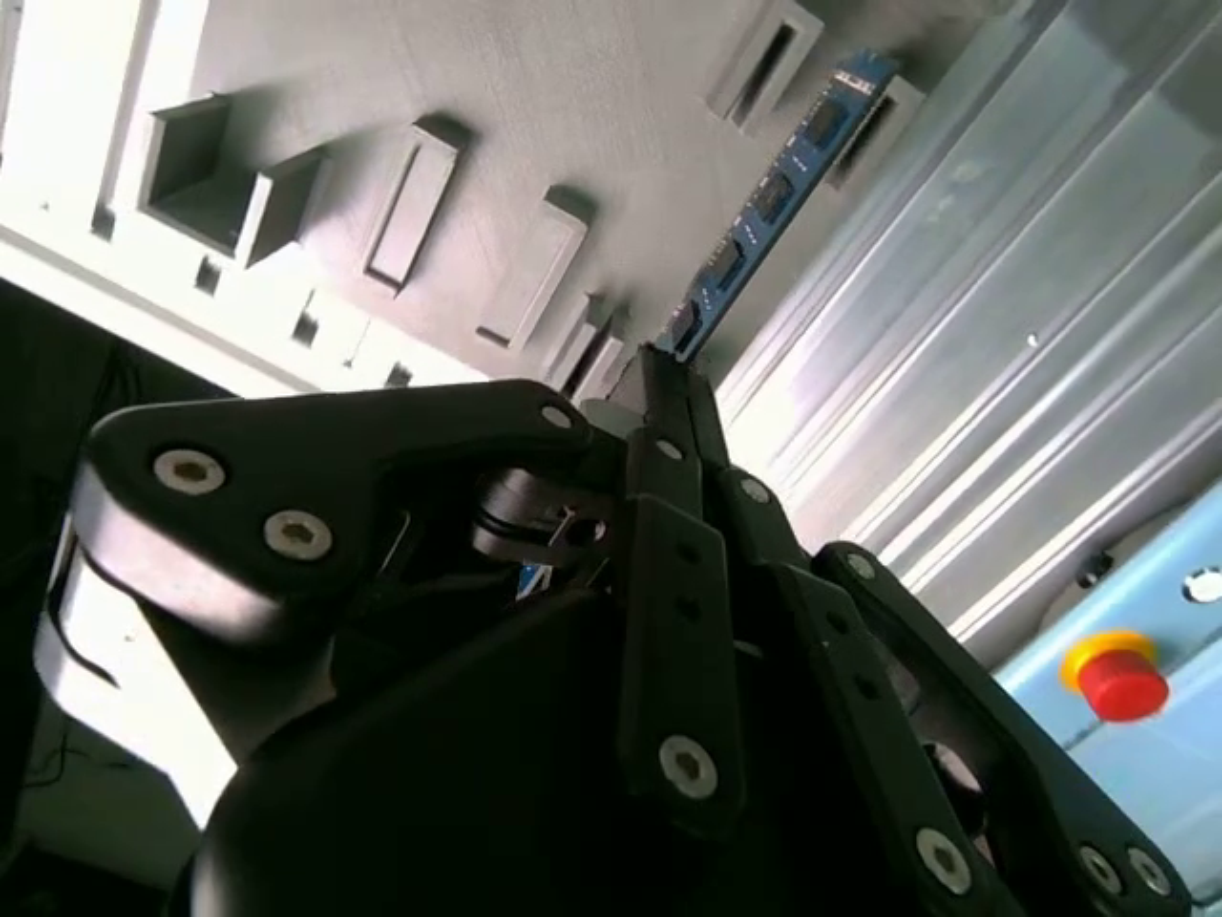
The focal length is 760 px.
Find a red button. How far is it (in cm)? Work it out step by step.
Position in the image: (1121, 686)
Edge pixels: (1090, 706), (1154, 667)
Apparent size = sqrt((1154 - 1090)**2 + (706 - 667)**2) = 75 px
True size ~ 2.8 cm
Distance from the camera = focal length * true size / apparent size = 760 * 2.8 / 75 = 28.4 cm
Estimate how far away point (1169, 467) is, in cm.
30.4
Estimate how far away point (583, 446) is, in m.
0.12
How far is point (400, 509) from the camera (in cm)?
9.9
